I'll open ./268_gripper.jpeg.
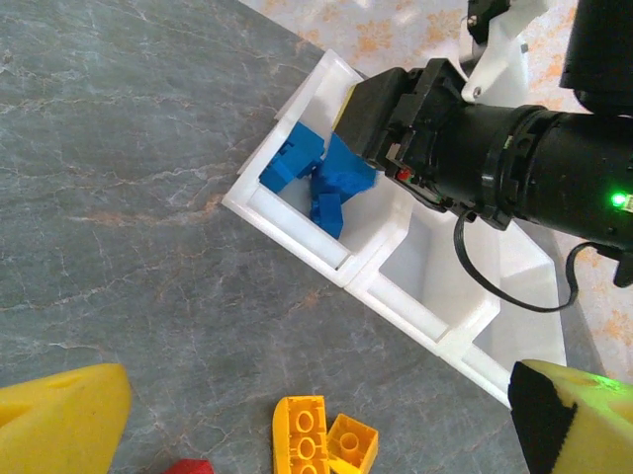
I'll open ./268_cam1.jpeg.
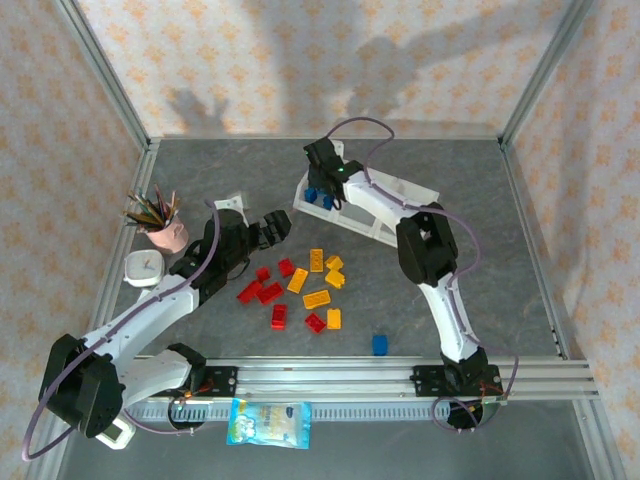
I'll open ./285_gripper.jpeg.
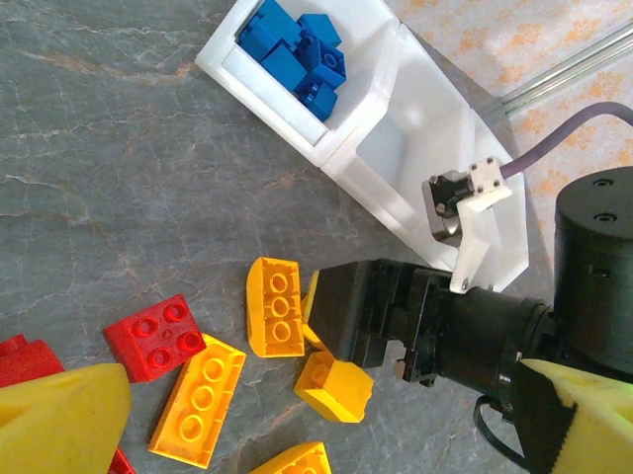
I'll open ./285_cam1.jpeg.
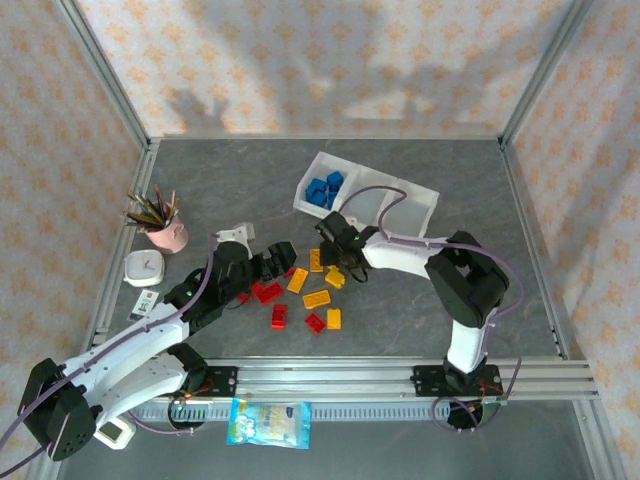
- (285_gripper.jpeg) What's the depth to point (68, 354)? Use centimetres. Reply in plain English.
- 19.1 cm or so.
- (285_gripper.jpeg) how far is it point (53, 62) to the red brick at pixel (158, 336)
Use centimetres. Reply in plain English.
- Around 17.8 cm.
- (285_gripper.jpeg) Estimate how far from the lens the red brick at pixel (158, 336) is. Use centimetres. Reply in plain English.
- It's about 18.6 cm away.
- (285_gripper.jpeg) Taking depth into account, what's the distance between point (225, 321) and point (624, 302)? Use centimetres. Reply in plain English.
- About 20.4 cm, straight-line.
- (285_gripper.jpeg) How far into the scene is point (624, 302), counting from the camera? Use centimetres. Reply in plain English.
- It's 13.1 cm away.
